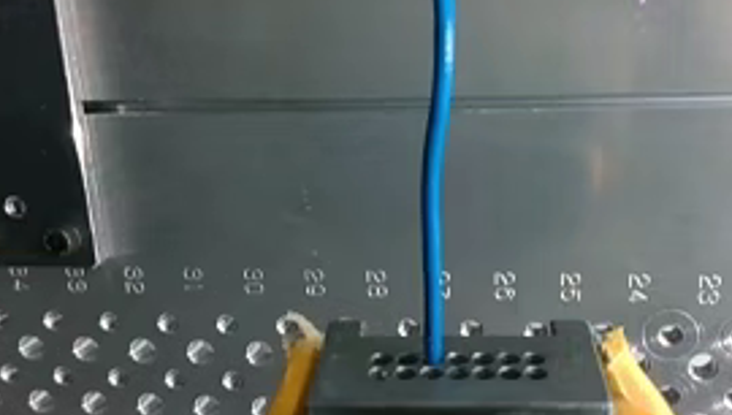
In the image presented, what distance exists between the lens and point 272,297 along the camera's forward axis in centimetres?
26.3

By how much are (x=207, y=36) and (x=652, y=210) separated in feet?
0.455

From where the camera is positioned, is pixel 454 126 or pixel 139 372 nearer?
pixel 454 126

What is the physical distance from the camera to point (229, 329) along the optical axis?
271 mm

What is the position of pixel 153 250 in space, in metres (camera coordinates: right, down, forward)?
(-0.067, 0.014, 0.268)

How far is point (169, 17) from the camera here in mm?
248

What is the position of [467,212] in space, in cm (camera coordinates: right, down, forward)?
(3.0, 0.2, 24.2)

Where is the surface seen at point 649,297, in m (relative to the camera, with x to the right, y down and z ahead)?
(0.084, 0.026, 0.235)

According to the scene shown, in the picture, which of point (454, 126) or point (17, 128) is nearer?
point (454, 126)

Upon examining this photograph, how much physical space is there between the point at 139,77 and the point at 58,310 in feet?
0.279

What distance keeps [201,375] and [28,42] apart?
11.5cm

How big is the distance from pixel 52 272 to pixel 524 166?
157mm

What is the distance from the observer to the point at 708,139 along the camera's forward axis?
0.221 metres

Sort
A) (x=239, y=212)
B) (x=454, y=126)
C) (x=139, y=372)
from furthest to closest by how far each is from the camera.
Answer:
(x=139, y=372) → (x=239, y=212) → (x=454, y=126)

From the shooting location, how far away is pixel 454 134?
0.777 feet

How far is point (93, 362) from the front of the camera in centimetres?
28.3

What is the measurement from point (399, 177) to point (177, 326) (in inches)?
3.58

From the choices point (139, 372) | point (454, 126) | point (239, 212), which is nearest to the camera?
point (454, 126)

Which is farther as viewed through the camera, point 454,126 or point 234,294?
point 234,294

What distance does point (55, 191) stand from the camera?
265 mm

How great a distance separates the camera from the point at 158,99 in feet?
0.837

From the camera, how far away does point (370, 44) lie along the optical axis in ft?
0.776

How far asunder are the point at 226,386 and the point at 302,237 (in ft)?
0.197
